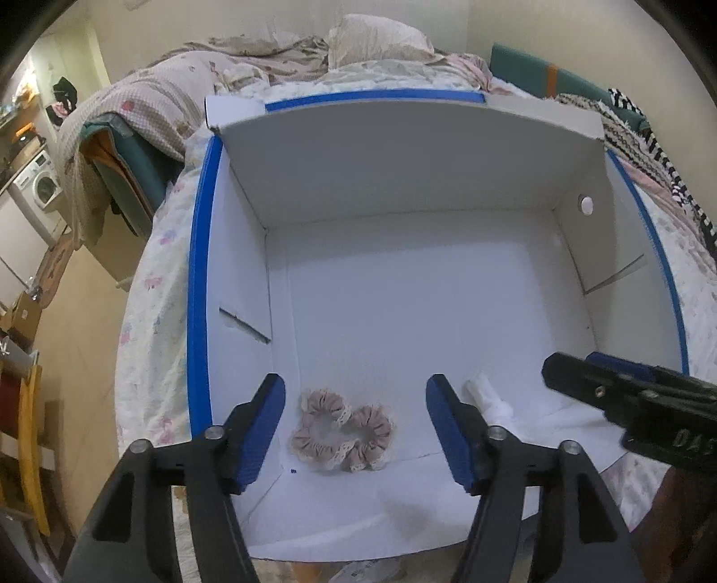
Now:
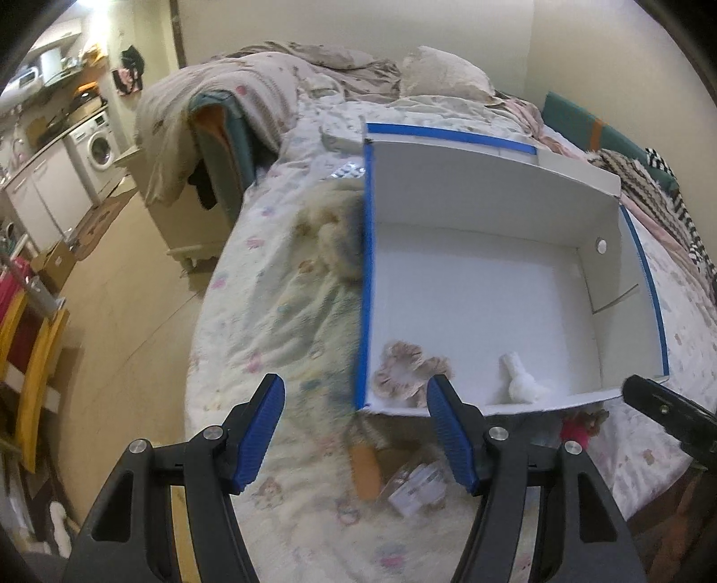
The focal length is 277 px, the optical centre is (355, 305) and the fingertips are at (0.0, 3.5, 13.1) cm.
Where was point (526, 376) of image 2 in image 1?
[501, 407]
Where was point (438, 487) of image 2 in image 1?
[389, 565]
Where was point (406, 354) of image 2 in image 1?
[325, 410]
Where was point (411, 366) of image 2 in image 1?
[333, 424]
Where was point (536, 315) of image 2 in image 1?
[508, 314]
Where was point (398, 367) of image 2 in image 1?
[319, 426]
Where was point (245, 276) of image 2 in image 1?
[145, 326]
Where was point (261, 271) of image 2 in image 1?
[157, 317]
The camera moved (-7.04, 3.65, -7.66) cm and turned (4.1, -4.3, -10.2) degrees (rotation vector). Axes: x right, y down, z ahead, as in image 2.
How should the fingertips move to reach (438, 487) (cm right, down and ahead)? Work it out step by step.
Same point in image 1: (389, 565)
Lens distortion: too large to triangulate
Estimated depth ≈ 18.5 cm
Right of the camera ≈ 6.8 cm
Down from the camera ≈ 15.0 cm
Offset = (right, down, depth) - fingertips = (6.8, 15.0, 18.5) - (0.0, 3.5, 13.1) = (6.8, 11.5, 5.4) cm
Is that point where the fingertips would close? no
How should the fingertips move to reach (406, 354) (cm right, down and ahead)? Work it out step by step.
Same point in image 1: (325, 410)
Lens distortion: small
Without the rotation = (325, 410) rotated by (-4.1, 4.3, 10.2) degrees = (325, 427)
Shift in x = 325 - 406 = -81 px
Pixels from centre = 325 - 355 = -30 px
Depth = (focal length · move right - pixels from centre · move ahead) / shift = (277 · (-7.04) - (-30) · (-7.66)) / (-81) = (-1950.08 - 229.8) / (-81) = -2179.88 / (-81) = 26.9 cm
Right of the camera ≈ 5.1 cm
Down from the camera ≈ 4.9 cm
Offset = (right, down, depth) - fingertips = (5.1, 4.9, 26.9) - (0.0, 3.5, 13.1) = (5.1, 1.4, 13.8) cm
Is that point where the fingertips would close? no
